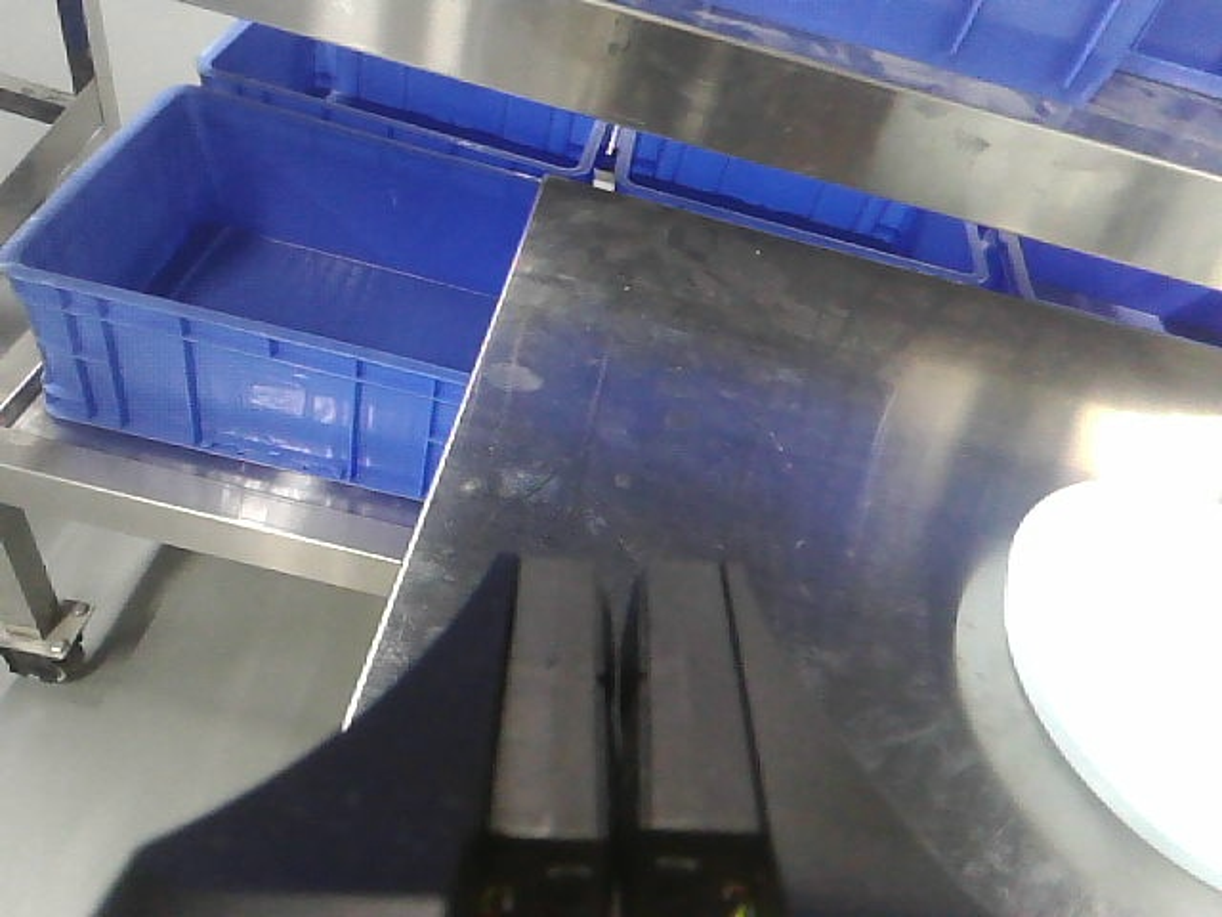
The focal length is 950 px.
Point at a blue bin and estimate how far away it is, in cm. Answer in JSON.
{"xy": [778, 201], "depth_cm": 113.4}
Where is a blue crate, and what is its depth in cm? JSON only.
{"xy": [264, 285], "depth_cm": 102.4}
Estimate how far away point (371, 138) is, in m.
0.97
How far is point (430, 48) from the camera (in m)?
0.48
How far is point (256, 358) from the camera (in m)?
0.76
